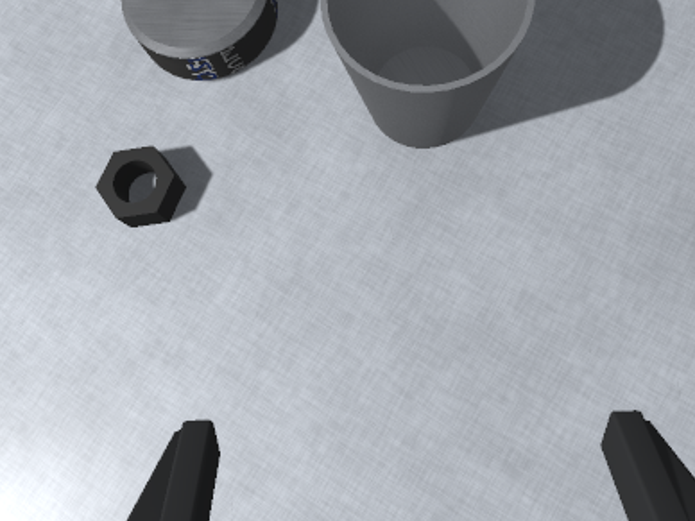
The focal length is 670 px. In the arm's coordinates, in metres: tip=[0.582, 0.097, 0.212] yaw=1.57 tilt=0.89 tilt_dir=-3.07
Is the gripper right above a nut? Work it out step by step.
Nut: at (126, 176)
Going straight down, the gripper lands at: (416, 414)
Gap right in the image ≈ -0.155 m
Gap up in the image ≈ 0.132 m
Image right, in the arm's axes = (cos(yaw), sin(yaw)) = (cos(1.57), sin(1.57)) = (0.001, 1.000)
Image up, in the arm's axes = (-sin(yaw), cos(yaw)) = (-1.000, 0.001)
Move = gap right · image right + gap up · image up = -0.155 · (0.001, 1.000) + 0.132 · (-1.000, 0.001) = (-0.132, -0.155) m
New position = tip + move = (0.582, 0.097) + (-0.132, -0.155) = (0.450, -0.058) m
Distance to move = √((-0.132)² + (-0.155)²) = 0.204 m
Lined up (within 0.02 m)? 0.204 ≥ 0.02, so no
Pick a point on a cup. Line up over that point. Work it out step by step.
Cup: at (427, 17)
Going straight down, the gripper lands at: (416, 414)
Gap right in the image ≈ 0.016 m
Gap up in the image ≈ 0.205 m
Image right, in the arm's axes = (cos(yaw), sin(yaw)) = (cos(1.57), sin(1.57)) = (0.001, 1.000)
Image up, in the arm's axes = (-sin(yaw), cos(yaw)) = (-1.000, 0.001)
Move = gap right · image right + gap up · image up = 0.016 · (0.001, 1.000) + 0.205 · (-1.000, 0.001) = (-0.205, 0.016) m
New position = tip + move = (0.582, 0.097) + (-0.205, 0.016) = (0.377, 0.113) m
Distance to move = √((-0.205)² + 0.016²) = 0.206 m
Lined up before the move (within 0.02 m)? 0.206 ≥ 0.02, so no
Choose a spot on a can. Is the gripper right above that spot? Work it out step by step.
Can: at (201, 2)
Going straight down, the gripper lands at: (416, 414)
Gap right in the image ≈ -0.107 m
Gap up in the image ≈ 0.221 m
Image right, in the arm's axes = (cos(yaw), sin(yaw)) = (cos(1.57), sin(1.57)) = (0.001, 1.000)
Image up, in the arm's axes = (-sin(yaw), cos(yaw)) = (-1.000, 0.001)
Move = gap right · image right + gap up · image up = -0.107 · (0.001, 1.000) + 0.221 · (-1.000, 0.001) = (-0.221, -0.107) m
New position = tip + move = (0.582, 0.097) + (-0.221, -0.107) = (0.361, -0.010) m
Distance to move = √((-0.221)² + (-0.107)²) = 0.246 m
Lined up (within 0.02 m)? 0.246 ≥ 0.02, so no
